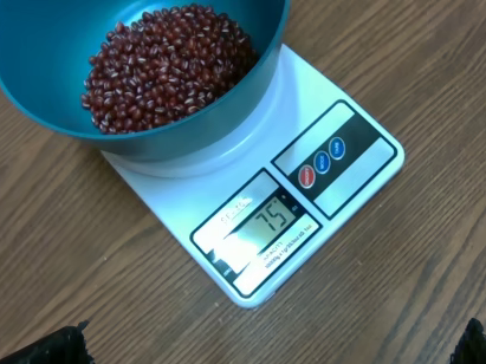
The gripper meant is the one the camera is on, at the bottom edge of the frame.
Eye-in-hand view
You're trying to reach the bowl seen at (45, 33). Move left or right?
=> That's left.
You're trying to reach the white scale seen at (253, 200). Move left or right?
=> That's left.
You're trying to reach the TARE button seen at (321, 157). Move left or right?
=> That's right.
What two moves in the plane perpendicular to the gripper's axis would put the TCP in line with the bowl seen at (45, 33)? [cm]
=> In the gripper's own frame, pointing the fingers straight at the bowl seen at (45, 33) calls for a shift of 14.5 cm to the left and 6.9 cm up.
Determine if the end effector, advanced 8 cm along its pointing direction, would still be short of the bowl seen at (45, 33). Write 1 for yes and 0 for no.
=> 1
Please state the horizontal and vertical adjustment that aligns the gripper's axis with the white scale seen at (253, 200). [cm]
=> The gripper should go 1.5 cm to the left and 3.1 cm down.
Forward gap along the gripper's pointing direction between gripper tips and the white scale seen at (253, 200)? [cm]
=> 15.9 cm from the fingertips.
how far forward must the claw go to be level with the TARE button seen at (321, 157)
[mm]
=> Something like 178 mm.
